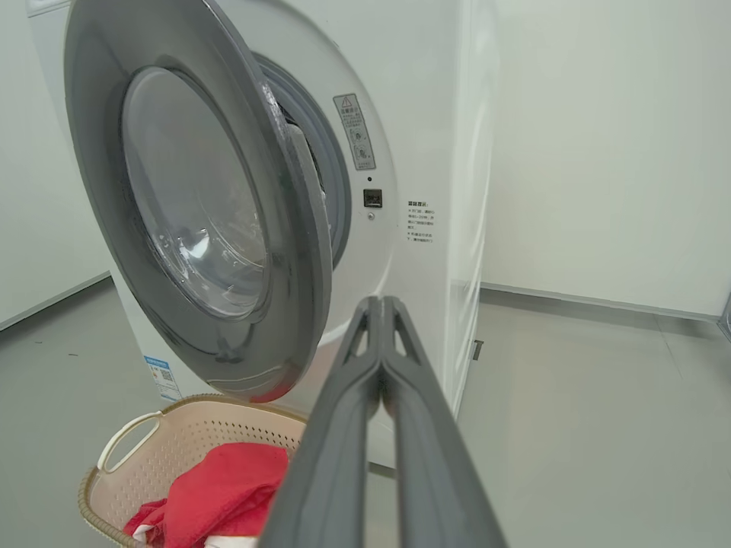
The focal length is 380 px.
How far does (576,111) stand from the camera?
0.780 m

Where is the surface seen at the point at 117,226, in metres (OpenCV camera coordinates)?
(-0.354, -0.068, 0.538)

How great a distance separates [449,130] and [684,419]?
73.2cm

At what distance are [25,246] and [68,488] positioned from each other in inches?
29.01

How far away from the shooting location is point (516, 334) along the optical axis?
3.129 ft

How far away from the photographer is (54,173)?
1.064m

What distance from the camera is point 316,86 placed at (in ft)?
1.297

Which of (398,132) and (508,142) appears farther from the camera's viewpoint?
(508,142)

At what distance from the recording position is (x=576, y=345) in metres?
0.901

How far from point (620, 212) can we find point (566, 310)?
12.81 inches

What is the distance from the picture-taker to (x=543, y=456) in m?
0.620

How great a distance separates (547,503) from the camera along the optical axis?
21.29 inches

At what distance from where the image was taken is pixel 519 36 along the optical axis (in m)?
0.765

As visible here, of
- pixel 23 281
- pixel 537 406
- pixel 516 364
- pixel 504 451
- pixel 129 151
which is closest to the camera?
pixel 129 151

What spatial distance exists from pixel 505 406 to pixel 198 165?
677mm

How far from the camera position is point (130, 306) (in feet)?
2.099

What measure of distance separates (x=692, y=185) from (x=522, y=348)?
0.474 metres

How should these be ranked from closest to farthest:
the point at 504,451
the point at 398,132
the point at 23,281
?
1. the point at 398,132
2. the point at 504,451
3. the point at 23,281

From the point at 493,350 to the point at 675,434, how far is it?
37.0 centimetres

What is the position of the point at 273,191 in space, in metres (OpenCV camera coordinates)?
(-0.067, -0.060, 0.279)

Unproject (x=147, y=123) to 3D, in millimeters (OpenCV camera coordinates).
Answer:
(-269, -185, 472)

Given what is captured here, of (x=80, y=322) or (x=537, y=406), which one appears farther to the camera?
(x=80, y=322)

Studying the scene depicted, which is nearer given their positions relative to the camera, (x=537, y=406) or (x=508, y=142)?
(x=537, y=406)
